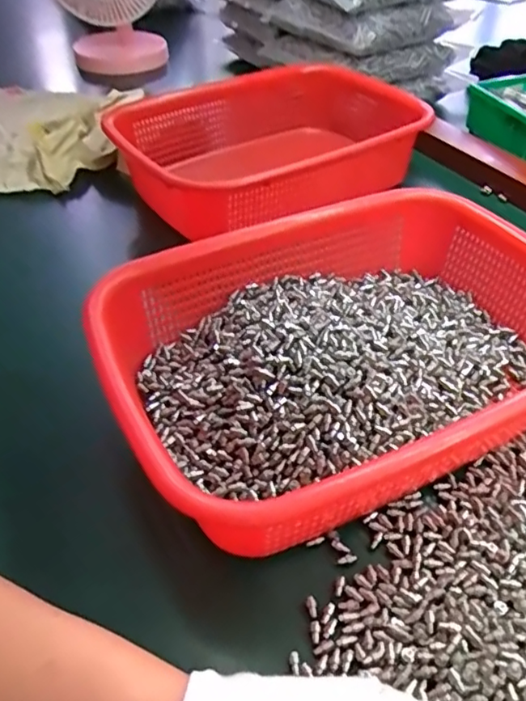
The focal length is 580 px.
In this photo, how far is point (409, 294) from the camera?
435 millimetres

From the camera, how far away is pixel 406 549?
0.297 m

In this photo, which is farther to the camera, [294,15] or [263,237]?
[294,15]

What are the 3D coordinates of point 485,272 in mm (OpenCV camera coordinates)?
(165, -58, 422)

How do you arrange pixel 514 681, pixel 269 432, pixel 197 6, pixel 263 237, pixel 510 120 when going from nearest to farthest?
pixel 514 681 < pixel 269 432 < pixel 263 237 < pixel 510 120 < pixel 197 6

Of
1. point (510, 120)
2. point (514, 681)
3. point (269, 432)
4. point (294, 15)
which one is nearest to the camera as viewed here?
point (514, 681)

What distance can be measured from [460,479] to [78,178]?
48.6cm

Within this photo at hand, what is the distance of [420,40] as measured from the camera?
2.221 feet

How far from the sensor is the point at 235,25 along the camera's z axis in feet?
2.826

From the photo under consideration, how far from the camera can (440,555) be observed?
11.57 inches

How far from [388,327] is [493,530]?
141 mm

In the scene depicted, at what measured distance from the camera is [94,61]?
89.4cm

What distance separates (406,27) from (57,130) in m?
0.417

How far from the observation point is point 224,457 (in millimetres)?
326

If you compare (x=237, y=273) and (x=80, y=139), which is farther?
(x=80, y=139)

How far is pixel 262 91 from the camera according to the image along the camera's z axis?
0.639 meters

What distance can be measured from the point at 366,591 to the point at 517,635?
69 mm

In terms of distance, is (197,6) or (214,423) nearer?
(214,423)

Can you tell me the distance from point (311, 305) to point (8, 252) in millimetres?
402

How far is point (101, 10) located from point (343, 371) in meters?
0.842

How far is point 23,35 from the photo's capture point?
174.3 centimetres

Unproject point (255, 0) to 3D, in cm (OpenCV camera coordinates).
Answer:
(-1.0, -47.7, 78.4)

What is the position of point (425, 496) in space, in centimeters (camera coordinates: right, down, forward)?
(9.1, 8.2, 32.1)
